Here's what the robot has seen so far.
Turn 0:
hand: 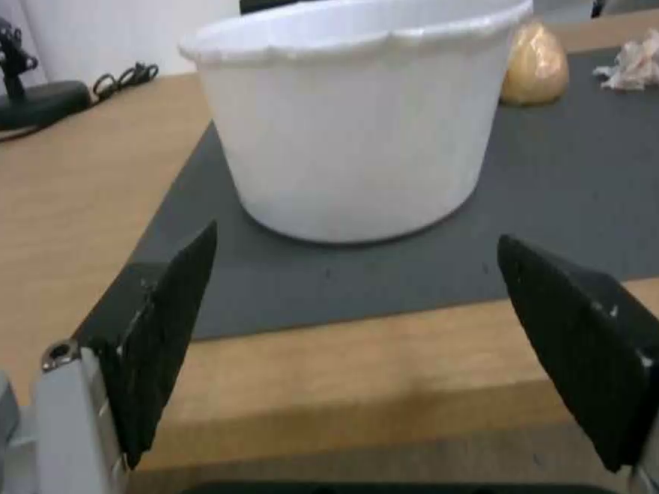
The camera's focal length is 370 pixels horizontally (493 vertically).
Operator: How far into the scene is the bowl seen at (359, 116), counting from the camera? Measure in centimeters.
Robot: 18.2
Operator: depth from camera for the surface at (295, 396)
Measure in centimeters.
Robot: 16.3
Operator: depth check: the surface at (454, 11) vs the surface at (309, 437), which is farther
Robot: surface at (454, 11)
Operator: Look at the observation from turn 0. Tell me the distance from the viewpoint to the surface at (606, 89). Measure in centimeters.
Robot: 39.2
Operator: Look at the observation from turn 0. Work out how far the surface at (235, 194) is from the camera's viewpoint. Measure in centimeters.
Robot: 30.0
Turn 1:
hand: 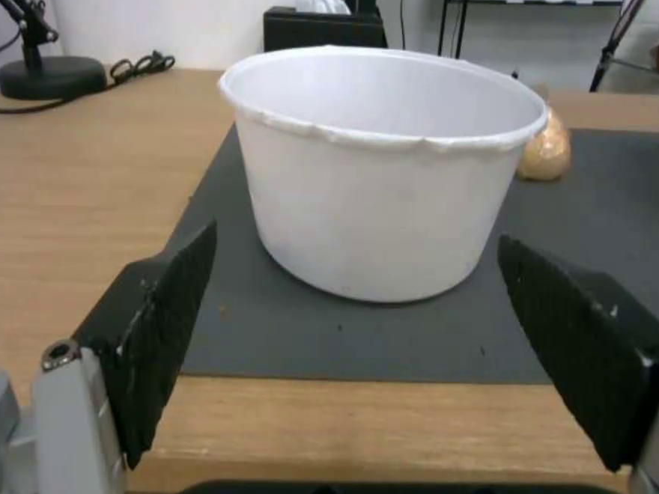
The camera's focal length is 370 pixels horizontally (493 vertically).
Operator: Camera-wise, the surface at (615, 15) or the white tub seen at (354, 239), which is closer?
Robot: white tub seen at (354, 239)
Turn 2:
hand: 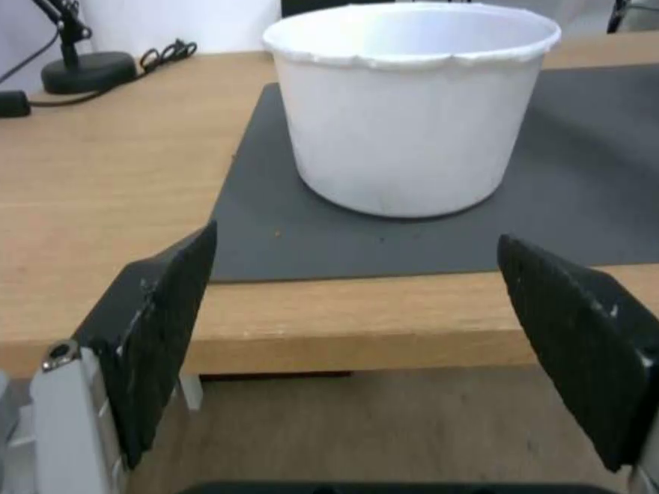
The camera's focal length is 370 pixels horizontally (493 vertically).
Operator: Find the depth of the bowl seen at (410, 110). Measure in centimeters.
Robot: 22.9
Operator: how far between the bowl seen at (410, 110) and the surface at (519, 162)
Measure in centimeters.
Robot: 16.9
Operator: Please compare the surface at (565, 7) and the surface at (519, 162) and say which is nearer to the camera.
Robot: surface at (519, 162)
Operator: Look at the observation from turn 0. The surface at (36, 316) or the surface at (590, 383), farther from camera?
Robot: surface at (36, 316)
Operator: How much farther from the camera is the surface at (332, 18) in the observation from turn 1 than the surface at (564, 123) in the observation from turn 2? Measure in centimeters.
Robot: 20.2
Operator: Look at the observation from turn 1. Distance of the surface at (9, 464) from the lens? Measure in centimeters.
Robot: 7.0
